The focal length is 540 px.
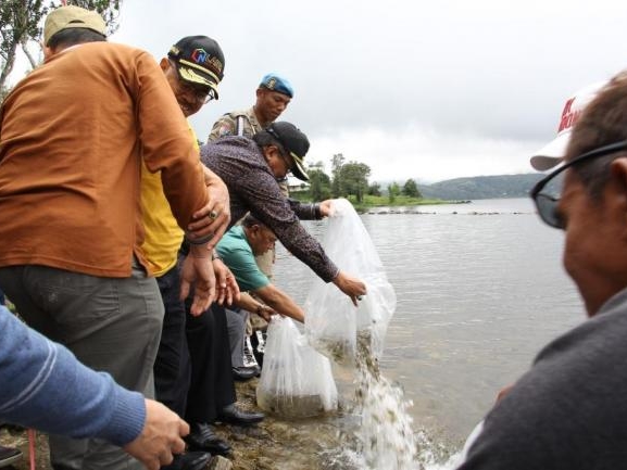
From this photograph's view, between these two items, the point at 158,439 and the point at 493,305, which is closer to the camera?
the point at 158,439

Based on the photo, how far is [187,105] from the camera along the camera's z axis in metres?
2.53

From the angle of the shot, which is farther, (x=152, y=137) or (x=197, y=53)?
(x=197, y=53)

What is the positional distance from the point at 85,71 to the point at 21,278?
0.69 m

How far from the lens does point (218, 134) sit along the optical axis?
4.47 meters

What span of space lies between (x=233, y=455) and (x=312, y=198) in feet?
201

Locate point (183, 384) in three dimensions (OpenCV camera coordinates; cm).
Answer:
(-63, 72, 257)

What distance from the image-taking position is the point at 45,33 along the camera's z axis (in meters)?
2.30

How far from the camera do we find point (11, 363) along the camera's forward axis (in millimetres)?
911

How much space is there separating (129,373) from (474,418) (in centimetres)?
302

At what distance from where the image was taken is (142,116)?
1759 millimetres

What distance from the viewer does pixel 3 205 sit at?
1685mm

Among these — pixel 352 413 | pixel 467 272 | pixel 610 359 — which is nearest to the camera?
pixel 610 359

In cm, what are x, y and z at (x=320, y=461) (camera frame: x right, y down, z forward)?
(4, 133, 315)

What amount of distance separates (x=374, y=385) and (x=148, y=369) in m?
1.92

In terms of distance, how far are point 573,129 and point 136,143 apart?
4.48 ft

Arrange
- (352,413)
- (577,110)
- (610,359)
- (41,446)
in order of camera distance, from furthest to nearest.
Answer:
(352,413) → (41,446) → (577,110) → (610,359)

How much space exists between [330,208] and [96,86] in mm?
2132

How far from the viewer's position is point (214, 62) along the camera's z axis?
2435mm

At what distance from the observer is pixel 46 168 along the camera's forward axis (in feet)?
5.49

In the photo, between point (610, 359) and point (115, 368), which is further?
point (115, 368)

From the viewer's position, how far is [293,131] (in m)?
3.24

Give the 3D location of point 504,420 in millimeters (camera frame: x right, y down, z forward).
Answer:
(248, 241, 705)
